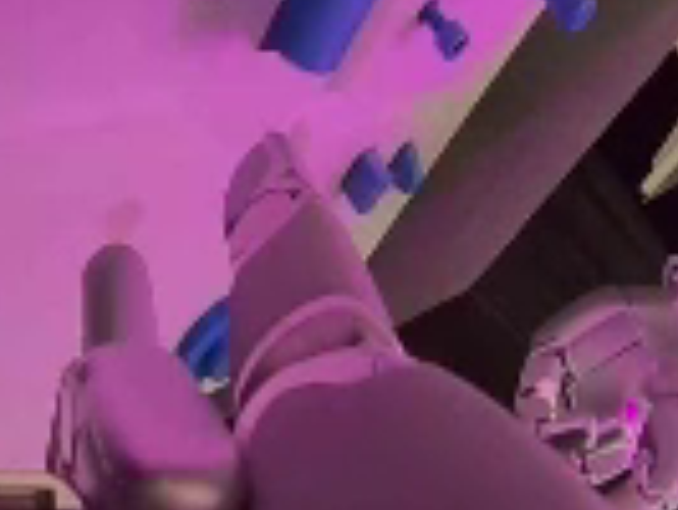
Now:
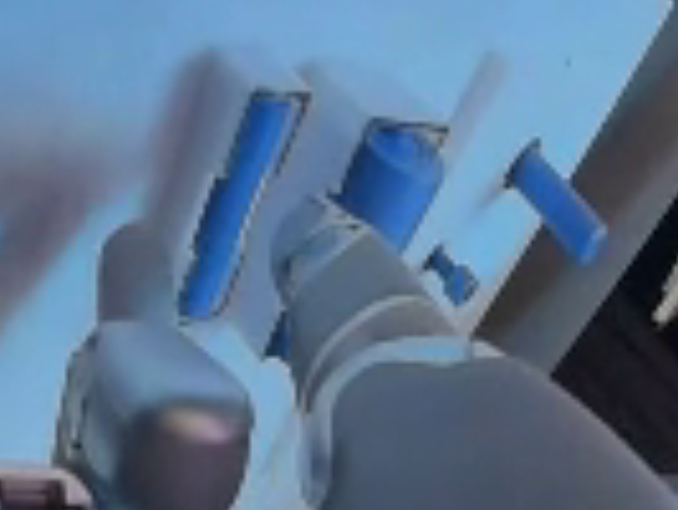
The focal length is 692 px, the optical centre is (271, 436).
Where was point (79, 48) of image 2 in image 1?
out of view
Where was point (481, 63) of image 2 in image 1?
out of view
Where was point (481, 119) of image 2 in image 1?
out of view
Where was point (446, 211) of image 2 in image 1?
out of view
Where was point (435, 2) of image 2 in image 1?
out of view
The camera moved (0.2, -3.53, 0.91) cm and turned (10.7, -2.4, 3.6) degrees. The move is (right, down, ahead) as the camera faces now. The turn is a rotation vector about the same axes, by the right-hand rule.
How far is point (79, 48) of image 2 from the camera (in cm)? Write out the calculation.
In image 1: out of view, so can't triangulate
Estimated depth ≈ 11.0 cm
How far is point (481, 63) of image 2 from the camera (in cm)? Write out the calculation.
In image 1: out of view, so can't triangulate
Estimated depth ≈ 20.1 cm
